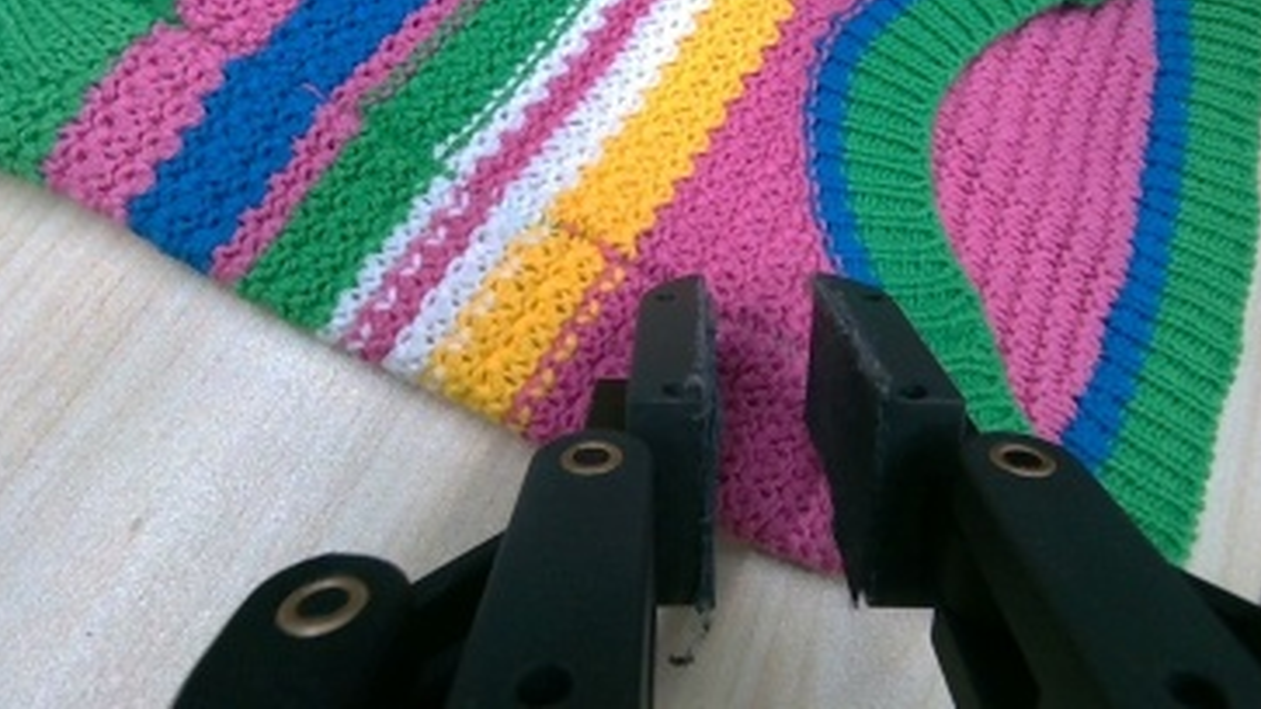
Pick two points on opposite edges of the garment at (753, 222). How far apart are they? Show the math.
Real size ≈ 18.6 cm
Edge pixels: (126, 222), (1255, 222)
Size in the image = 1255 - 126 = 1129 px
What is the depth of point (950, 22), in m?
0.14
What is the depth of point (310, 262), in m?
0.10
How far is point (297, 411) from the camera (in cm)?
11.0
